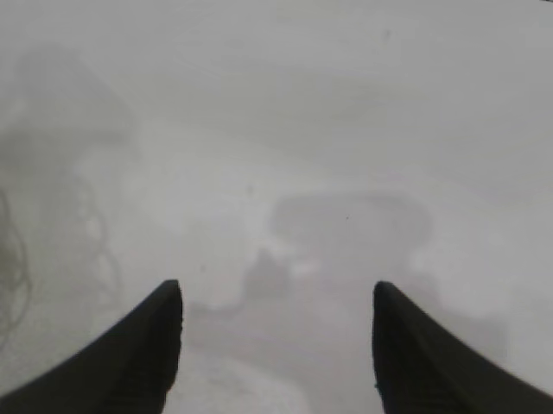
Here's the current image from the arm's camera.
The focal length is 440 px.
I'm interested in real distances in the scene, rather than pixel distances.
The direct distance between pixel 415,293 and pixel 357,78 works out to 14.1 cm.
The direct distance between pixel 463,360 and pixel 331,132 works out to 21.7 cm.
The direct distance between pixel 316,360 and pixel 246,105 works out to 16.7 cm.
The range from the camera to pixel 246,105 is 29.9 cm.
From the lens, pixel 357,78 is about 29.1 cm away.
